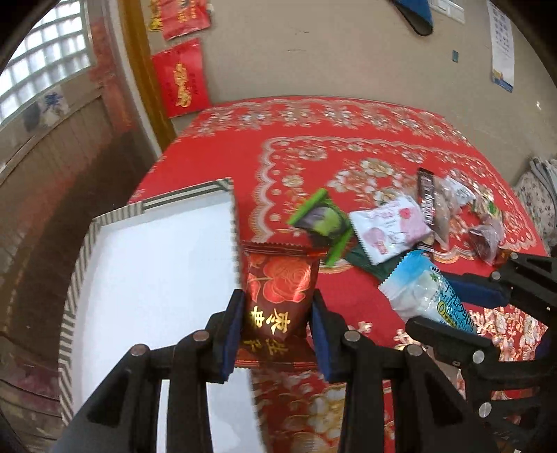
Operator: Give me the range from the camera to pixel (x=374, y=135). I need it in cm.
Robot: 37.2 centimeters
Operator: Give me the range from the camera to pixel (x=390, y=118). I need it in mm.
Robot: 440 millimeters
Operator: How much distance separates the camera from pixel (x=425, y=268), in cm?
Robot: 10.2 centimeters
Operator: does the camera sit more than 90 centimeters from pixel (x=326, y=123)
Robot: nope
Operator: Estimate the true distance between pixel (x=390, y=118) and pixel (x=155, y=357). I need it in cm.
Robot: 63.3 centimeters
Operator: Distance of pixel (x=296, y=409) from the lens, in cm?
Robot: 13.0 centimeters
